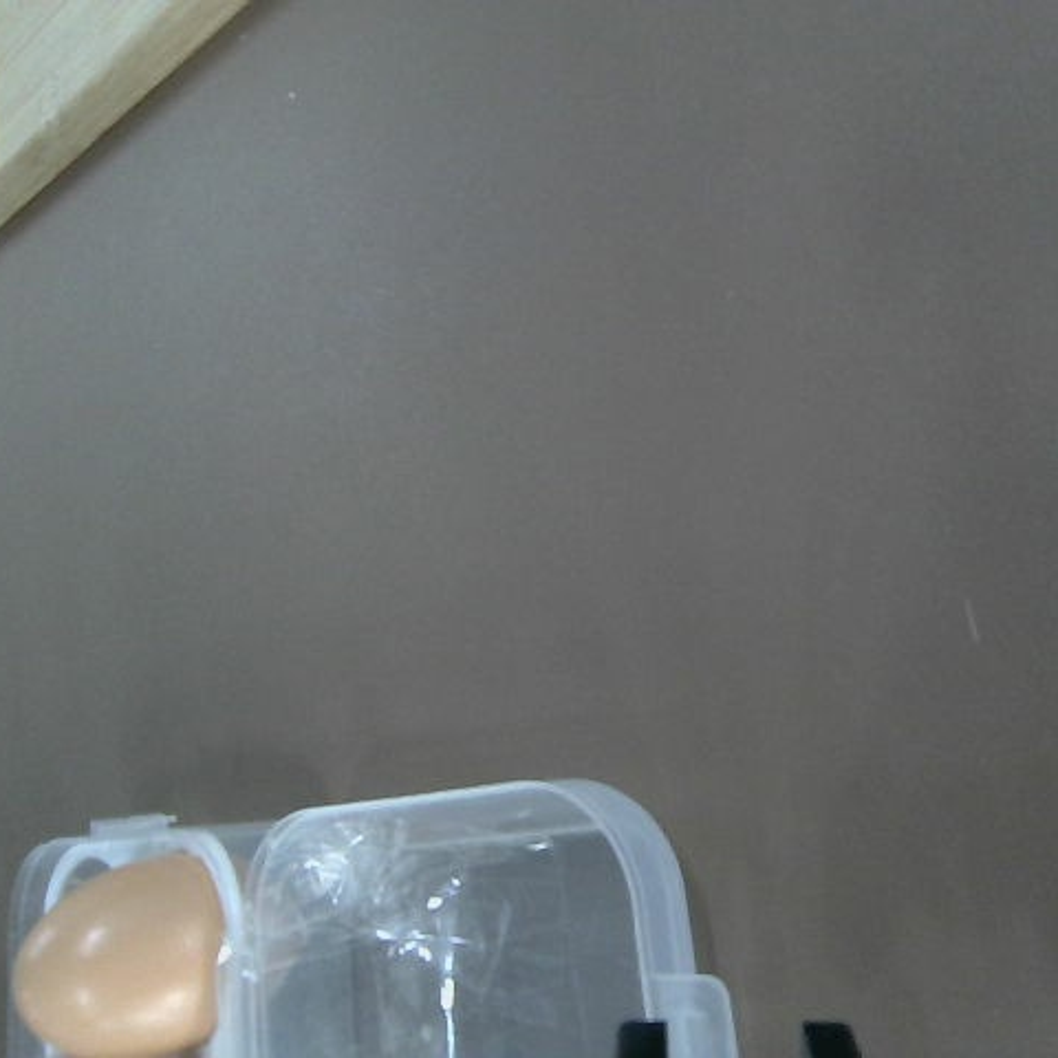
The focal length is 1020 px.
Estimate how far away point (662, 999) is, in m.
0.191
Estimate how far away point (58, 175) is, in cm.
39.0
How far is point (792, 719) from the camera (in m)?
0.187
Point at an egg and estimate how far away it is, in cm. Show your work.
Pixel: (115, 968)
Edges: (18, 955), (217, 955)
Size in pixels = 217 - 18 = 199 px
Physical size ≈ 4.3 cm
Depth = focal length · physical size / size in pixels = 1020 · 4.3 / 199 = 22.0 cm
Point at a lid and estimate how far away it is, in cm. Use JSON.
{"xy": [492, 920], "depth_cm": 22.0}
